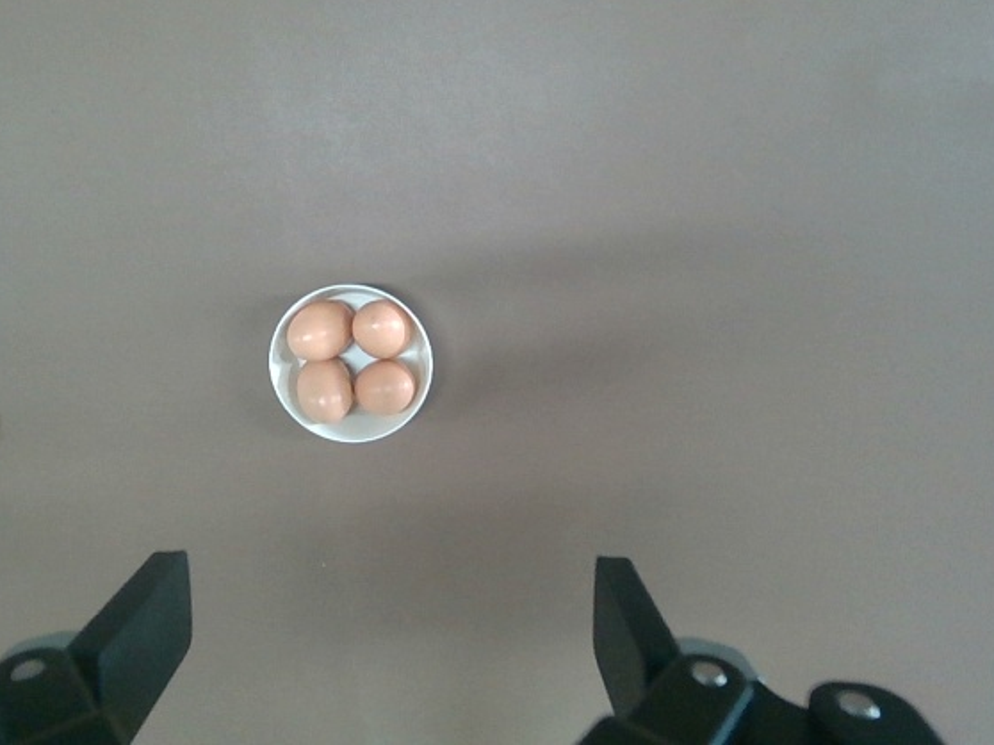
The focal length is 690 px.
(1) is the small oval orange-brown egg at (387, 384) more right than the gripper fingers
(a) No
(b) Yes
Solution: a
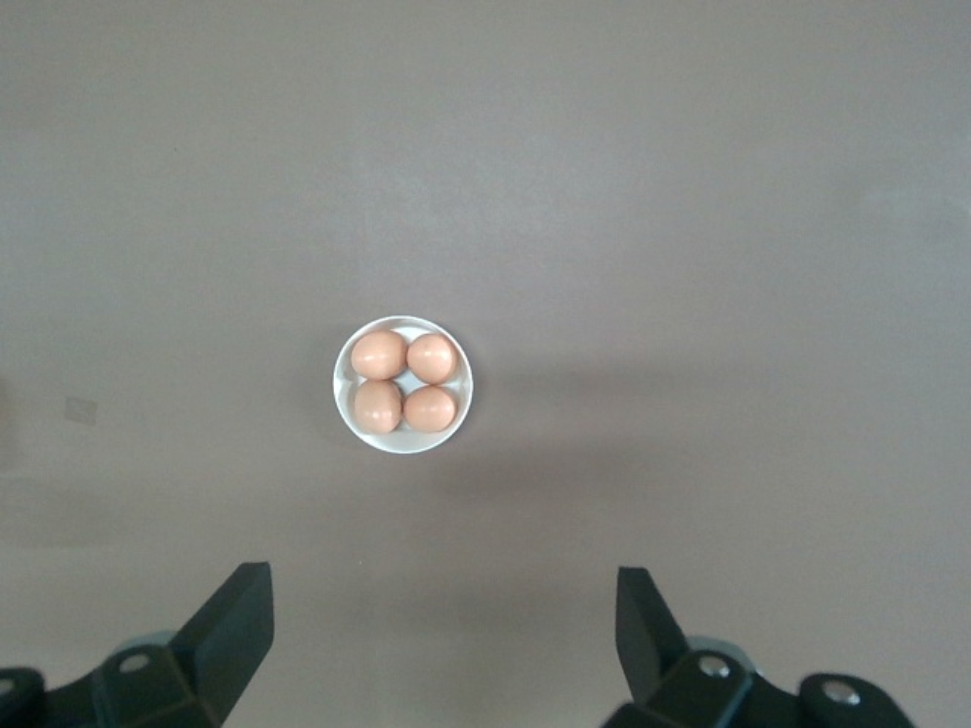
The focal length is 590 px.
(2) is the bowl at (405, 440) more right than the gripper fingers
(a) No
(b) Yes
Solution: a
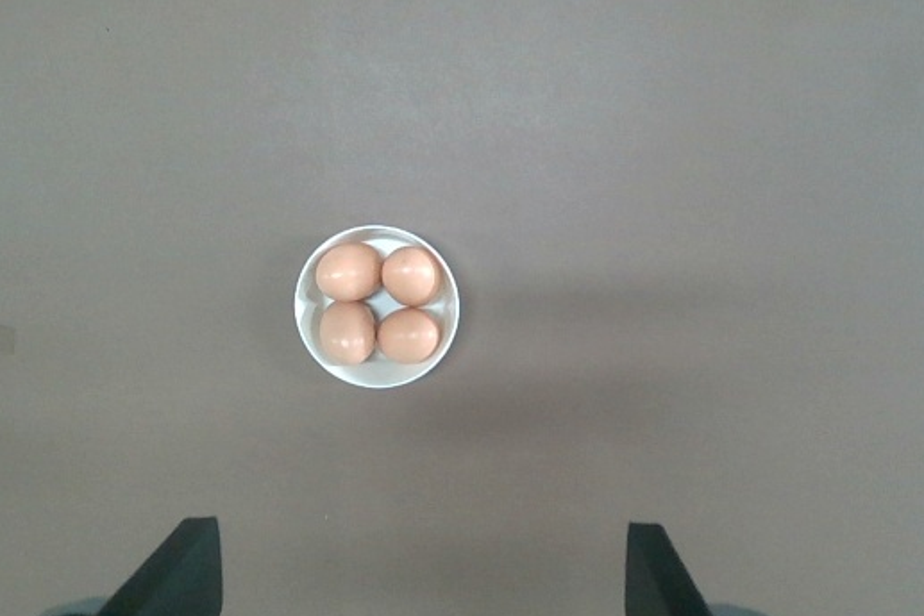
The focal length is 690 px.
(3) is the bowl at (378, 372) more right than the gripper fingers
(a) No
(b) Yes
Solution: a
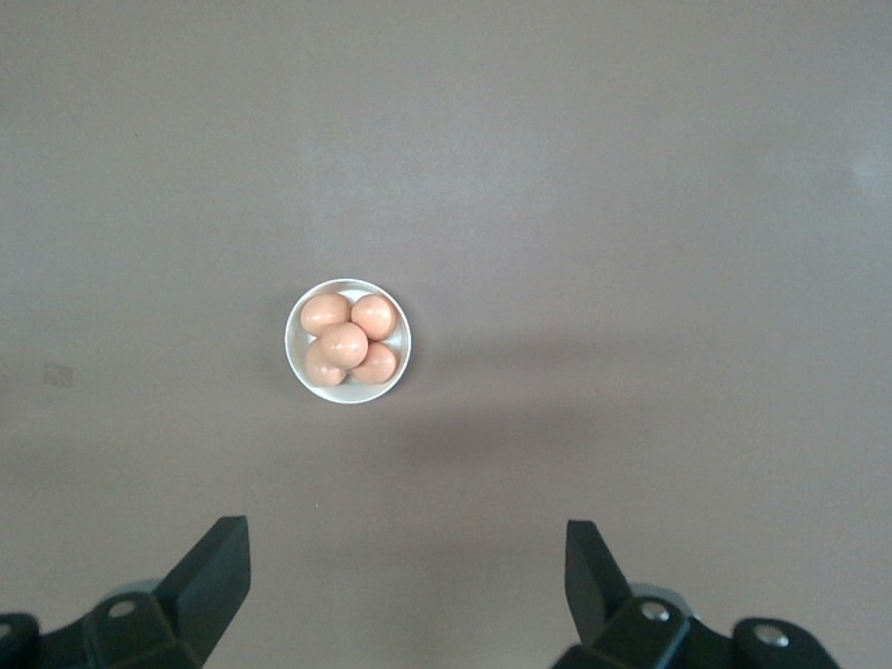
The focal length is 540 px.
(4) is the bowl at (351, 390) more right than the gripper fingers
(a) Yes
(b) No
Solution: b
